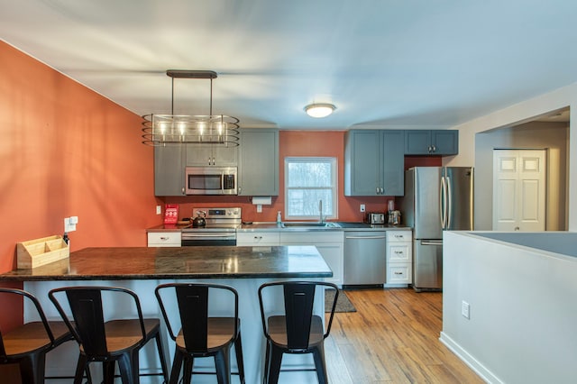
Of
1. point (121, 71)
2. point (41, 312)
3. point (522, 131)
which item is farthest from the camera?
point (522, 131)

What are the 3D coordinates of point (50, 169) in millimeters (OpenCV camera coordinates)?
(-1824, -177, 2066)

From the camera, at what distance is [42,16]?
1484 millimetres

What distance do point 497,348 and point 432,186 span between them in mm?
2168

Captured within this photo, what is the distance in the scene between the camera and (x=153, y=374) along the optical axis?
68.0 inches

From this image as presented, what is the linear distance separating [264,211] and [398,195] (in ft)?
6.79

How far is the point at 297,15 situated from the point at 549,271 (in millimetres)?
2075

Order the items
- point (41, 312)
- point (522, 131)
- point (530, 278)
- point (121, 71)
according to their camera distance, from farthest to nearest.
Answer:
point (522, 131) → point (121, 71) → point (530, 278) → point (41, 312)

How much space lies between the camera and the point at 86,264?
6.05 feet

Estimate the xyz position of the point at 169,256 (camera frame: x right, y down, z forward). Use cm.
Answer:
(-92, 50, 208)

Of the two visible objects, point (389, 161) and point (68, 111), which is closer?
point (68, 111)

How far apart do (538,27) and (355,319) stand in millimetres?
2800

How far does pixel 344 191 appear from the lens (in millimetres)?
4320

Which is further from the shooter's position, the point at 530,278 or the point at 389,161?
the point at 389,161

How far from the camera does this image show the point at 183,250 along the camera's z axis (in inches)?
91.2

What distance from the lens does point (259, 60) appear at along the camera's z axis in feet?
6.53

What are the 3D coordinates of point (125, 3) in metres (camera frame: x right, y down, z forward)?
(-0.84, -0.97, 1.38)

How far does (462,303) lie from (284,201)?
267 centimetres

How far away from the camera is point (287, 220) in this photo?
14.2 feet

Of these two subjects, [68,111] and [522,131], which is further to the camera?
[522,131]

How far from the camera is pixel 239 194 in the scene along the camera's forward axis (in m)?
3.98

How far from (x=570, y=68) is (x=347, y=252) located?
2.82 metres

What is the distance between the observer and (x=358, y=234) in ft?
12.4
